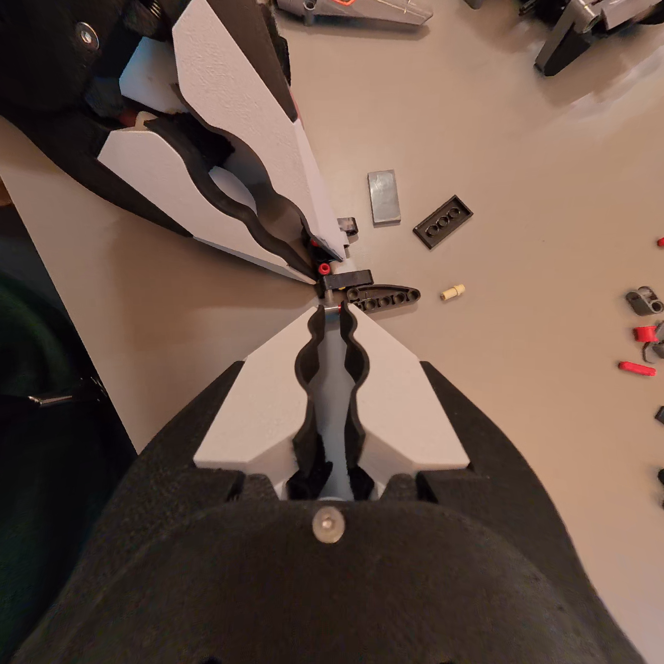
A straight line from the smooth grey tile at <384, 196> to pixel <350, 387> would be 11.3 centimeters long.
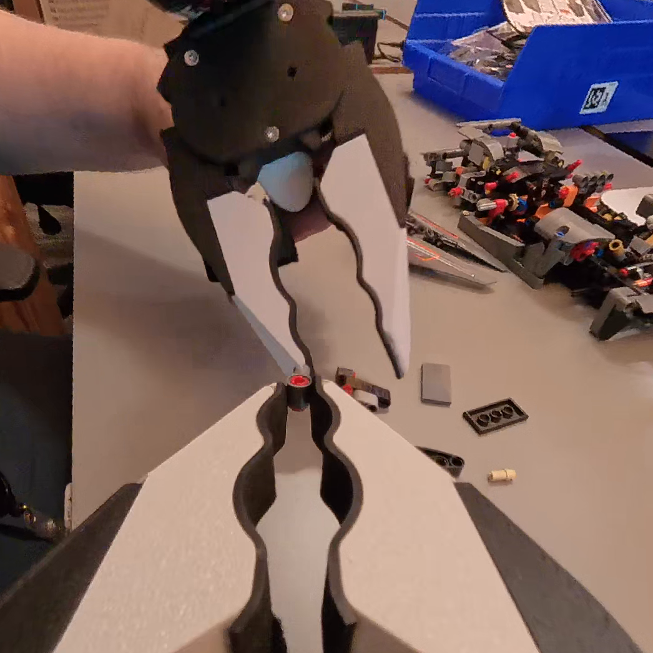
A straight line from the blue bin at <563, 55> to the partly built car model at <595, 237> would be 34.8 centimeters long.
